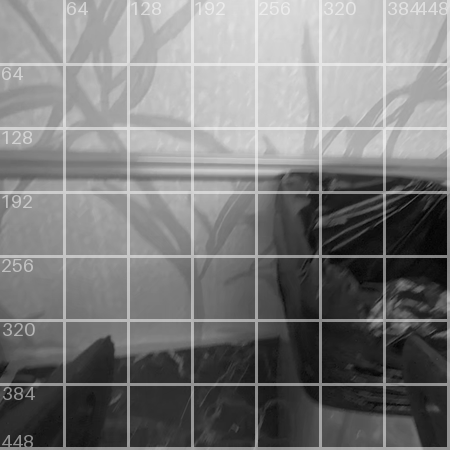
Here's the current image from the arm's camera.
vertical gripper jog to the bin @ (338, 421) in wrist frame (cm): down: 24.3
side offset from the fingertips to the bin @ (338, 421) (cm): right: 8.5
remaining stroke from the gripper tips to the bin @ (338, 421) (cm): 10.4
